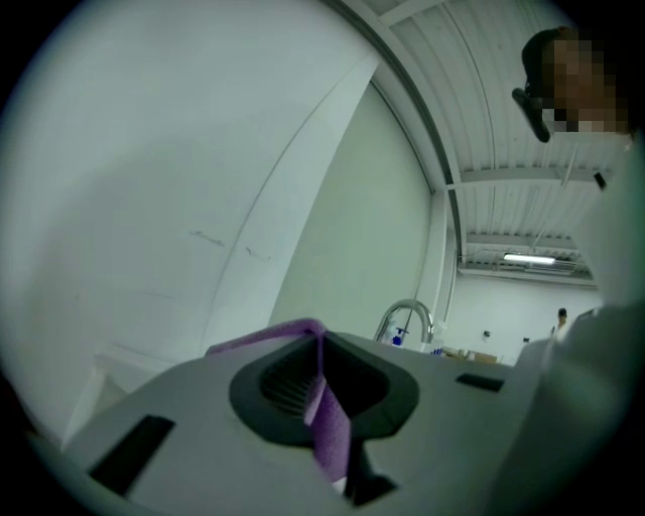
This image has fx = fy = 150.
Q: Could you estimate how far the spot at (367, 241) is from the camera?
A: approx. 71.3 cm
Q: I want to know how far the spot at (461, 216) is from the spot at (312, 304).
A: approx. 276.7 cm
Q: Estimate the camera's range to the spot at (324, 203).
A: approx. 52.6 cm
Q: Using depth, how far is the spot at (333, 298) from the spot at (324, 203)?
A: approx. 36.4 cm
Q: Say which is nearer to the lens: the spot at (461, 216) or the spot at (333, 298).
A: the spot at (333, 298)
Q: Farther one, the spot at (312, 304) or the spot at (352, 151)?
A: the spot at (352, 151)
